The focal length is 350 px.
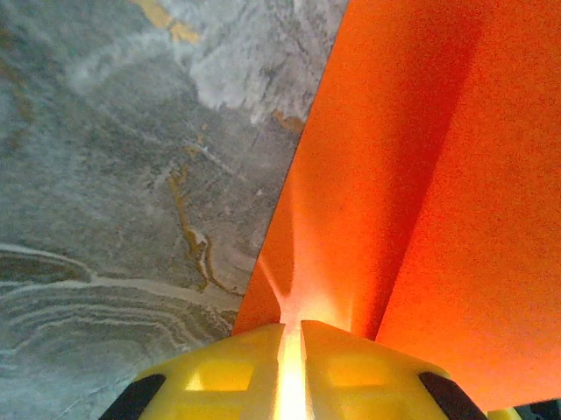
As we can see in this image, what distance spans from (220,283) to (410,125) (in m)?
0.050

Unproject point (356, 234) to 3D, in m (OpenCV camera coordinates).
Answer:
(0.017, 0.006, 0.082)

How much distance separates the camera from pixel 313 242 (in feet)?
0.250

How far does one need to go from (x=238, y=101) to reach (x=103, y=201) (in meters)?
0.023

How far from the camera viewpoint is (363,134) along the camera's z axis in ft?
0.218

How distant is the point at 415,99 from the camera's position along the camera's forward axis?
68 mm

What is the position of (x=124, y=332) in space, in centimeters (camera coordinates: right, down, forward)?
(-2.8, 2.2, 6.0)

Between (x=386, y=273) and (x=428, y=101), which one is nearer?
(x=428, y=101)

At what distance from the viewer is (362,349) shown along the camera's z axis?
2.81 inches

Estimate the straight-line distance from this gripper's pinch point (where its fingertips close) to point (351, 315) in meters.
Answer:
0.019

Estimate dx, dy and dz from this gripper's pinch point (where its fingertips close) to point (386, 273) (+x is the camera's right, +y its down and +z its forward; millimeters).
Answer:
(26, -18, 1)

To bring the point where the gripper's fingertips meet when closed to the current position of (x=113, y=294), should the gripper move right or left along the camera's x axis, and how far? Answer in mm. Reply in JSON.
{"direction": "left", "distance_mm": 29}

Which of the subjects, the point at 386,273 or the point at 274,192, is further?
the point at 386,273

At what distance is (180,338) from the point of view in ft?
0.230

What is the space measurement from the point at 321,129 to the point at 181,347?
2.07 inches

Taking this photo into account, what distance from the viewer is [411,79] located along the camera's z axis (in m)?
0.064

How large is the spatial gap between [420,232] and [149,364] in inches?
2.77

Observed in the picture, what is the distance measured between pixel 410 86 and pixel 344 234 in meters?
0.034

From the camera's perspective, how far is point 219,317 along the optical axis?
0.074 m

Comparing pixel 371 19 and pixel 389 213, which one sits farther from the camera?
pixel 389 213

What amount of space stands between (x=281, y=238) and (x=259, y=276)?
1.0cm

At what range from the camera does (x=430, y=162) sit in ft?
0.260

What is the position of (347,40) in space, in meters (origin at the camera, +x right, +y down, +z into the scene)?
(0.010, -0.027, 0.055)

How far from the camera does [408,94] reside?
0.217ft
